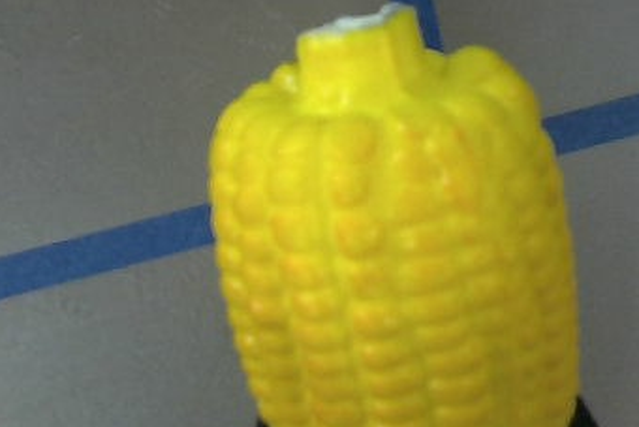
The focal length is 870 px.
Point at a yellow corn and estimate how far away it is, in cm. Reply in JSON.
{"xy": [391, 301], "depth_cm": 10.3}
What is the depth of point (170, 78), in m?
0.199
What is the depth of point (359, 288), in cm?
10.3
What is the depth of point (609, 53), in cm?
20.8
